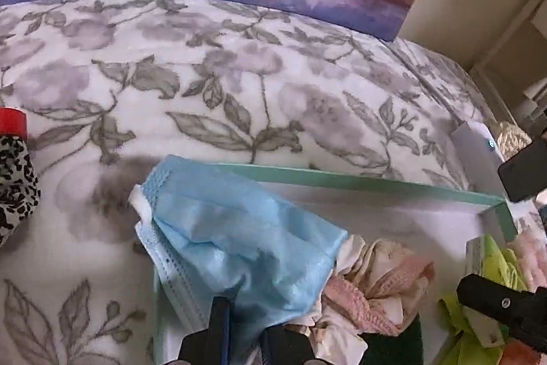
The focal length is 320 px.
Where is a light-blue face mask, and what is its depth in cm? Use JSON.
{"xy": [216, 234], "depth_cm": 12.2}
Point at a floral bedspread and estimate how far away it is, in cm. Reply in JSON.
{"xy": [62, 312], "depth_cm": 14.1}
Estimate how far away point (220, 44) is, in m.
0.249
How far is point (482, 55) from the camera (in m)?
0.410
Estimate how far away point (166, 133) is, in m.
0.199
